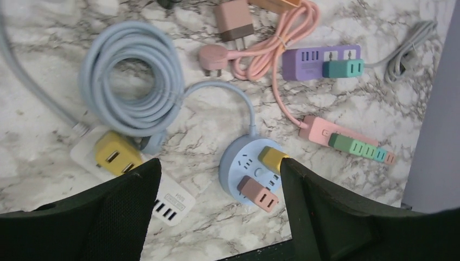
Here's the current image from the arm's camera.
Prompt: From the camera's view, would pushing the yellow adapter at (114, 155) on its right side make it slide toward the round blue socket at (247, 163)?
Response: No.

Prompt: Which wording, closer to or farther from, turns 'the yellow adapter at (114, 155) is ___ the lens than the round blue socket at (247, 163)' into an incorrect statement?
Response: Farther from.

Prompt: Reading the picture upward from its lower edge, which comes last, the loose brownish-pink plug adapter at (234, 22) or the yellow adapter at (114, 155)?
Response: The loose brownish-pink plug adapter.

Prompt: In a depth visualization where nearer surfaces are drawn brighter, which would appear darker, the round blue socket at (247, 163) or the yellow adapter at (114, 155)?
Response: The round blue socket.

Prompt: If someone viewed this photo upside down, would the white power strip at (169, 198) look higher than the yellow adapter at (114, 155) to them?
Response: Yes.

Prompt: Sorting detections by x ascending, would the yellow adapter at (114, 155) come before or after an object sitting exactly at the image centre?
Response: Before.

